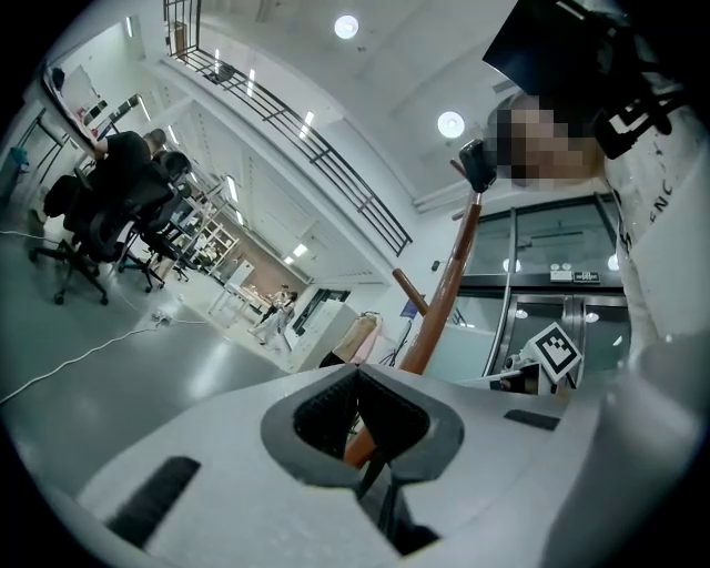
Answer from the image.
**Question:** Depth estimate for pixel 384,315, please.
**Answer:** 3.04 m.

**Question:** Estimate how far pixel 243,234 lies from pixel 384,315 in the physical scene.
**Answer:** 7.19 m.

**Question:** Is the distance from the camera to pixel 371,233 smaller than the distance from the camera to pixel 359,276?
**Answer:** Yes.

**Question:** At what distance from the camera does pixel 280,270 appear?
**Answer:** 7.47 m.

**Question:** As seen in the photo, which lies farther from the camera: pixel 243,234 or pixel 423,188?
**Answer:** Pixel 243,234.

